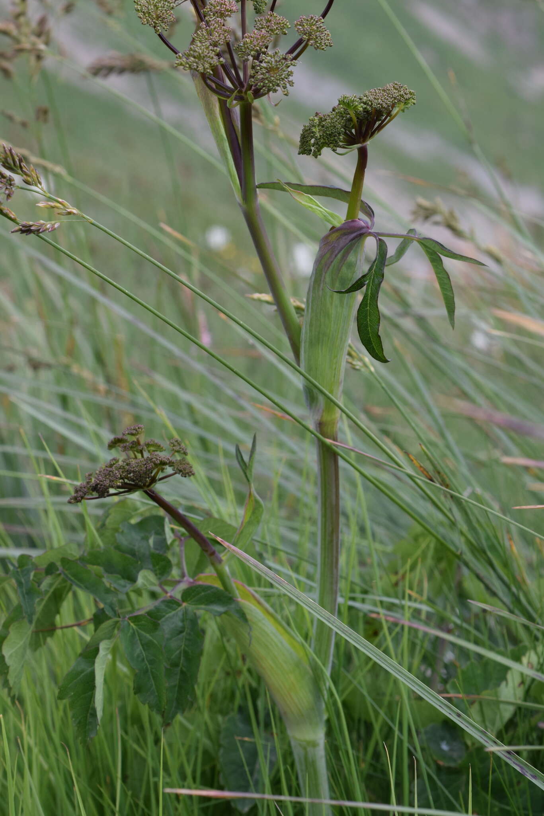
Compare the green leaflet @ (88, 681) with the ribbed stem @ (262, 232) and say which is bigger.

The ribbed stem.

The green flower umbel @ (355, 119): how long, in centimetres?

5.9 cm.

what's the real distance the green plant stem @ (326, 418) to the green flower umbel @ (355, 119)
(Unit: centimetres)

15.4 cm.

